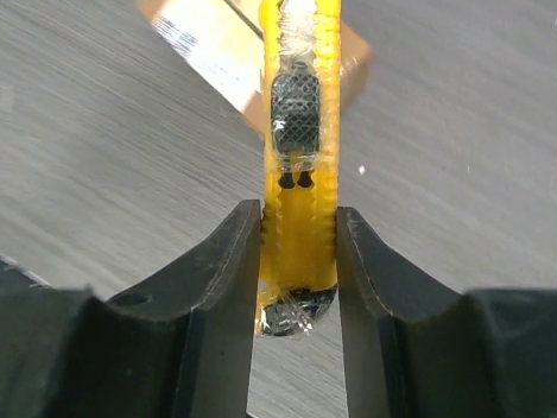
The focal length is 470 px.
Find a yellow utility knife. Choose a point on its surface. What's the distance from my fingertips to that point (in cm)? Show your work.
Where the fingertips would meet: pixel (297, 217), depth ≈ 14.9 cm
Yellow utility knife: pixel (299, 13), depth ≈ 12.9 cm
Forward = object depth - fingertip depth = 12.9 - 14.9 = -2.0 cm
Right of the fingertips ≈ 0.1 cm
Down from the fingertips ≈ -5.9 cm
Distance = √(forward² + right² + down²) = √((-2.0)² + 0.1² + (-5.9)²) = 6.2 cm
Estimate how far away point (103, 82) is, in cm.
36.1
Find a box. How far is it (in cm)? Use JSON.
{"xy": [202, 7], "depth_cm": 27.4}
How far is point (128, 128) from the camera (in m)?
0.355
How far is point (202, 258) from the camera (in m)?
0.096
